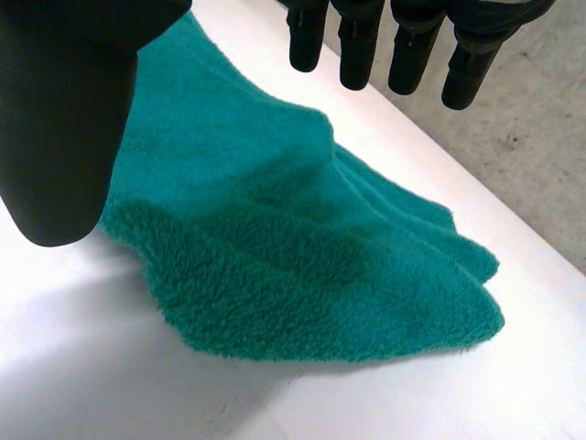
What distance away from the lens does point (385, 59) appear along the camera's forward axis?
2.066 ft

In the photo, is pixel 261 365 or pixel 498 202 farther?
pixel 498 202

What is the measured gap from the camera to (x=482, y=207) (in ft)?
1.602

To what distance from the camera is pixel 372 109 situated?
54.2 centimetres

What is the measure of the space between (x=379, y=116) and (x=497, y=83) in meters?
0.181

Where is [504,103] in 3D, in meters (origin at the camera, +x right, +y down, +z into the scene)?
(0.318, -0.168, 0.528)

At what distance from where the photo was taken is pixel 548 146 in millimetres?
505

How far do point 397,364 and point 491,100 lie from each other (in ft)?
1.614

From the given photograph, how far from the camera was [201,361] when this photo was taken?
14.7 cm

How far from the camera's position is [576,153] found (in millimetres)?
488

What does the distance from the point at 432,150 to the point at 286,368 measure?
48.4 cm

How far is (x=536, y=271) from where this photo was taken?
426mm

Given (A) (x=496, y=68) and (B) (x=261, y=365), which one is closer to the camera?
(B) (x=261, y=365)

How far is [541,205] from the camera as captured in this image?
526 millimetres

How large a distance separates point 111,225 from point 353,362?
13.3 centimetres

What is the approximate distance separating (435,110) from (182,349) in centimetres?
57.7

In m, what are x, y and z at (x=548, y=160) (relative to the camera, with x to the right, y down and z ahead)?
(0.369, -0.080, 0.509)

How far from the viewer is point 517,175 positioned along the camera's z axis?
1.761ft

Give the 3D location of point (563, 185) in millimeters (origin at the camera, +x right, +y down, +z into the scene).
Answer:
(387, -44, 504)

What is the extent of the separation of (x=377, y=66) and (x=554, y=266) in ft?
1.381
